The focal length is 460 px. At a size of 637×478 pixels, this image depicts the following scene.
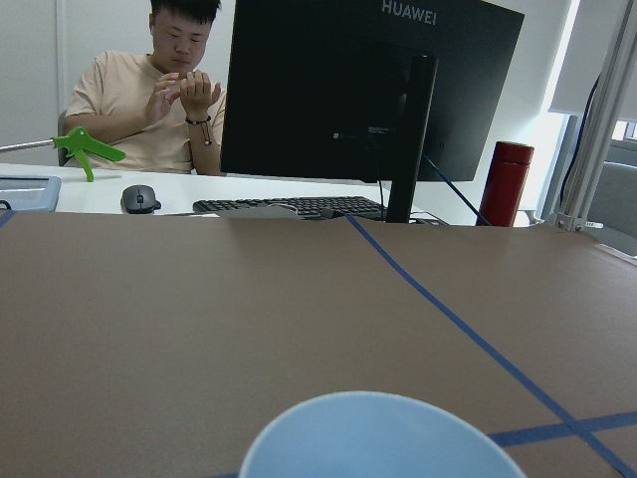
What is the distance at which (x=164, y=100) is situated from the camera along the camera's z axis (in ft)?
4.177

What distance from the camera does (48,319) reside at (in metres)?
0.318

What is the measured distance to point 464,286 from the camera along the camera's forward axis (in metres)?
0.478

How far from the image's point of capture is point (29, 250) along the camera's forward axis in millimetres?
417

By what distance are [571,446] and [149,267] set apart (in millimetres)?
350

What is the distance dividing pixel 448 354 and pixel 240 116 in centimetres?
45.2

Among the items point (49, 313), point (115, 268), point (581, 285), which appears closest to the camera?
point (49, 313)

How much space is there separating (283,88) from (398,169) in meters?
0.214

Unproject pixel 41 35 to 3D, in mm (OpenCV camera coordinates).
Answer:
(-1152, -839, 1898)

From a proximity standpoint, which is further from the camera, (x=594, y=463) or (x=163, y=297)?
(x=163, y=297)

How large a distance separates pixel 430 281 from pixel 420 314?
83 mm

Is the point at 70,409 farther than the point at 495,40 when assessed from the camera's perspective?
No

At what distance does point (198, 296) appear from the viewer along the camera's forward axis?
37.9 centimetres

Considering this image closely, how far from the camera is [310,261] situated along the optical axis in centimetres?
48.3

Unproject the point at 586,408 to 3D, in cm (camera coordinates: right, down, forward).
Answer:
(17.7, 11.4, 30.3)

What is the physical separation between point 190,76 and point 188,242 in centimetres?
87.1

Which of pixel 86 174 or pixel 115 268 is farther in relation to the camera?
pixel 86 174

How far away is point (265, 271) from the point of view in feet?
1.461

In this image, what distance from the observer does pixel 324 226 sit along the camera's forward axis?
1.977 feet

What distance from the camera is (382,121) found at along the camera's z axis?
0.754 m

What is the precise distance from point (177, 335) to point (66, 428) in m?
0.100

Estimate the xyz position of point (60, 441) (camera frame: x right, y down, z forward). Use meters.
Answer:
(-0.124, 0.098, 0.220)

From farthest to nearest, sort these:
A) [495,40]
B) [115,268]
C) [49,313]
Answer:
1. [495,40]
2. [115,268]
3. [49,313]
